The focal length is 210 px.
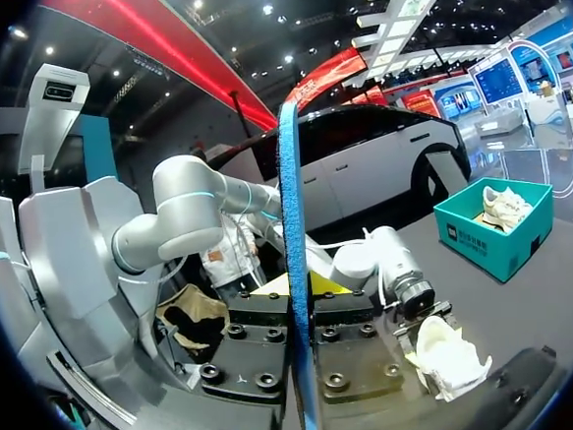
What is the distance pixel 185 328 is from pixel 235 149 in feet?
7.491

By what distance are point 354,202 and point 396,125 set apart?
1.168 m

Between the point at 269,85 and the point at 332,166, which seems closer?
the point at 332,166

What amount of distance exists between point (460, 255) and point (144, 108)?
731.9 cm

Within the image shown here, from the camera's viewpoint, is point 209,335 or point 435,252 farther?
point 209,335

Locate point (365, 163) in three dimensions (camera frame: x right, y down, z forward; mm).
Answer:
(970, -624, 2387)

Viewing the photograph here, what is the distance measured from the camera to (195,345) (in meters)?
1.297

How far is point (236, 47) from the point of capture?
14.290 ft

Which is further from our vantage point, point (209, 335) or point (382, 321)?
point (209, 335)

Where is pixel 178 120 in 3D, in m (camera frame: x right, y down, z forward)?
(-3.700, -3.067, 5.806)

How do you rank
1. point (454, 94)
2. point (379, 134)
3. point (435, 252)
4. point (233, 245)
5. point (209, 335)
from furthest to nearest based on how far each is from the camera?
point (454, 94) > point (379, 134) > point (209, 335) > point (233, 245) > point (435, 252)

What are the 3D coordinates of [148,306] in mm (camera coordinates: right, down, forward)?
(-375, 256, 437)

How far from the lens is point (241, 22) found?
347.4 centimetres

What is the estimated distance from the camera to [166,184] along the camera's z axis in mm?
334

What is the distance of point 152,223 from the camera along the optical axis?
1.155 ft

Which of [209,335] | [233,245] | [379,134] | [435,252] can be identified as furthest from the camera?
[379,134]

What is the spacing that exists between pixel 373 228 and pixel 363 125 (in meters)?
1.339

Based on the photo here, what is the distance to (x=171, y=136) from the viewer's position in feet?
19.061

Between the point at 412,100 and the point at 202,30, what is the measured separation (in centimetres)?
672.0

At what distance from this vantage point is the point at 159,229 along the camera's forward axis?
34.6 centimetres

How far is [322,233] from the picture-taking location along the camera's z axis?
2.644 meters

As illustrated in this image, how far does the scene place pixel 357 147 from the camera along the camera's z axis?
7.759 feet

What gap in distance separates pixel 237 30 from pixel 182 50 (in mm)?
1534
